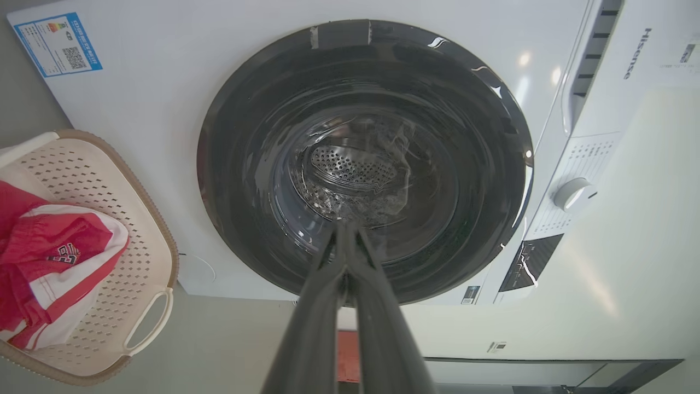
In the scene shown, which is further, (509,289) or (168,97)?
(509,289)

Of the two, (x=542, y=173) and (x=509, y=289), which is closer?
(x=542, y=173)

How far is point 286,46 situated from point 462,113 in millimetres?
225

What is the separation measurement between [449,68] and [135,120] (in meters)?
0.450

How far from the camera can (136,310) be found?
1.412ft

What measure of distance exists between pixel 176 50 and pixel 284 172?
0.214m

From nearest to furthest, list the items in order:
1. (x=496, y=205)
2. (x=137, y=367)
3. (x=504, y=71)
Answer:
(x=504, y=71)
(x=496, y=205)
(x=137, y=367)

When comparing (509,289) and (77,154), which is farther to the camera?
(509,289)

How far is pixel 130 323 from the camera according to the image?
41.3 centimetres

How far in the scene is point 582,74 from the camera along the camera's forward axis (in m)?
0.319

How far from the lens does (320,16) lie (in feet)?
0.999

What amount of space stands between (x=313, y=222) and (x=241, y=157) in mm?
183

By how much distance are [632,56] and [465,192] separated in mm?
256

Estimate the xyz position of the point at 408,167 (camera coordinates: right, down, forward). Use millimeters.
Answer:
(97, -67, 432)

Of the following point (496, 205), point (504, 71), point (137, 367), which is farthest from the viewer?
point (137, 367)

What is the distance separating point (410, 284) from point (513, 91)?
371 mm

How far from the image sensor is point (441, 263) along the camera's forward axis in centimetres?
49.7

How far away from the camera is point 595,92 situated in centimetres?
33.3

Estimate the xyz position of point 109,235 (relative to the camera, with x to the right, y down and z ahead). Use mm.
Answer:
(-390, 43, 427)

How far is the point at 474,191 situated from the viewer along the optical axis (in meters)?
0.410

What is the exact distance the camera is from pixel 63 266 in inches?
14.05

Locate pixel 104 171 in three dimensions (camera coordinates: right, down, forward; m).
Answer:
(-0.357, -0.056, 0.381)

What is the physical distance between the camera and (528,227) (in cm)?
48.0
